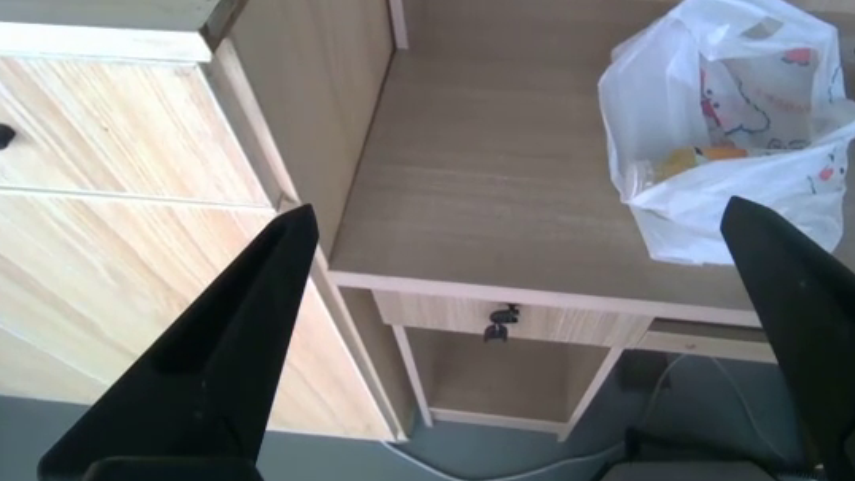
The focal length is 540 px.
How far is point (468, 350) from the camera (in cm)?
104.4
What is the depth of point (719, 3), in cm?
51.5
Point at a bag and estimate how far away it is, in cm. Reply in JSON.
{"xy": [725, 80], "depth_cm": 60.1}
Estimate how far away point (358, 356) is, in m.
0.643
